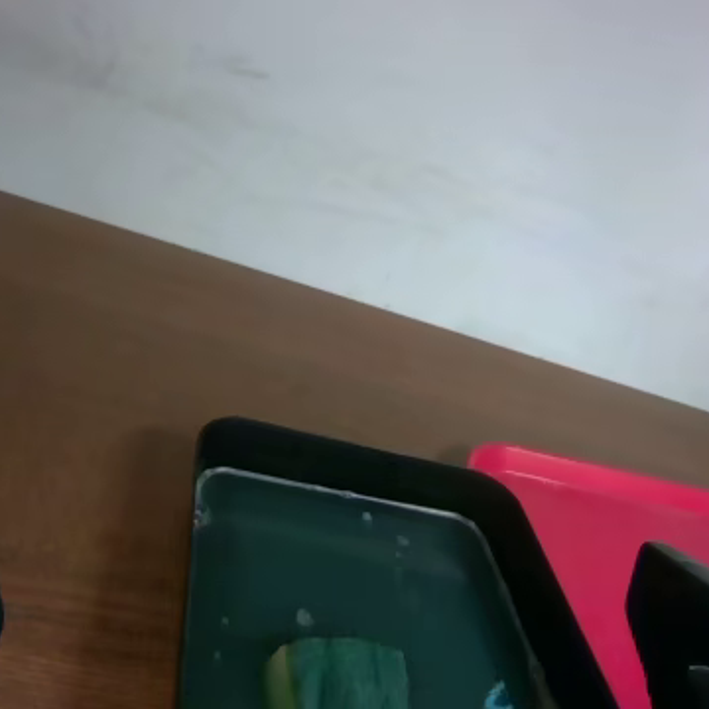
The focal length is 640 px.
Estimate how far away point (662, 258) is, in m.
0.631
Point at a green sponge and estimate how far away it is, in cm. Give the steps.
Pixel: (327, 672)
Edge pixels: (264, 673), (406, 673)
Apparent size = 406 - 264 = 142 px
Real size ≈ 5.8 cm
Depth = focal length × real size / apparent size = 640 × 5.8 / 142 = 26.1 cm
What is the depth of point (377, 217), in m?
0.604
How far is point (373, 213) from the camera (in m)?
0.602
